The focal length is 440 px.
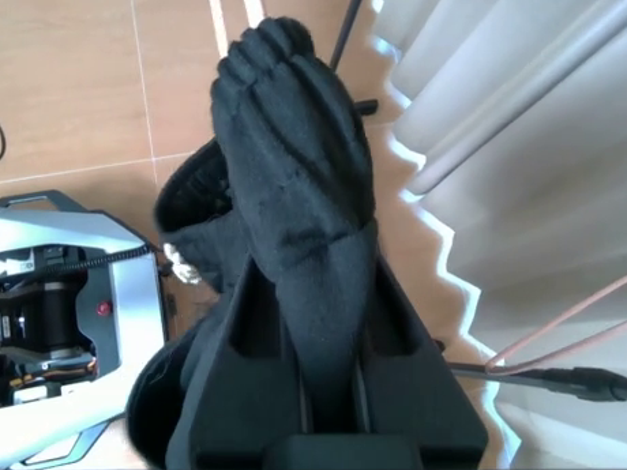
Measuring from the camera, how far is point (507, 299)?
1133 mm

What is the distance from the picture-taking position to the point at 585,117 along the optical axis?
80.5cm

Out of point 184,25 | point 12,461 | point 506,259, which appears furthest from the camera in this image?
point 184,25

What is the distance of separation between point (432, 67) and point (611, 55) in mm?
500

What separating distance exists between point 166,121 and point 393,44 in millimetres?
739

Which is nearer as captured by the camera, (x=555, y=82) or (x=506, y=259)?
(x=555, y=82)

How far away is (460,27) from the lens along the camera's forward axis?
1.02 m

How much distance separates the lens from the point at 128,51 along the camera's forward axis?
1.34m

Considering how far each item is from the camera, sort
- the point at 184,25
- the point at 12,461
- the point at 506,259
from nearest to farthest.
1. the point at 12,461
2. the point at 506,259
3. the point at 184,25

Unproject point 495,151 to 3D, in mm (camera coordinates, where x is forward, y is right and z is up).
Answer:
(1060, 421, 194)

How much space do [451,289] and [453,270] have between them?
0.201 ft

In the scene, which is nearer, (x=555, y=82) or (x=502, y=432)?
(x=555, y=82)

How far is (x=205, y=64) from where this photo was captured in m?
1.37

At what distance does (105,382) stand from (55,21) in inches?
45.45

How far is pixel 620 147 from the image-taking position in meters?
0.76

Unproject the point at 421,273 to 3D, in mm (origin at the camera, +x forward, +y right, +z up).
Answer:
(1320, 315, -112)

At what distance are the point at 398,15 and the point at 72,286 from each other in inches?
44.93

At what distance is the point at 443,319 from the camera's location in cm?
130.4

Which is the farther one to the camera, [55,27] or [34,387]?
[55,27]

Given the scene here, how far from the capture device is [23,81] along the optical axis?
1281mm

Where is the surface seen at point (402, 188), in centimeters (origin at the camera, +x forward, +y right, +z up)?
(136.1, 26.8, 14.0)

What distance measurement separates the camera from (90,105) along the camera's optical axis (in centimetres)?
129.7

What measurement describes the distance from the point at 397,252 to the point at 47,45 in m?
1.26
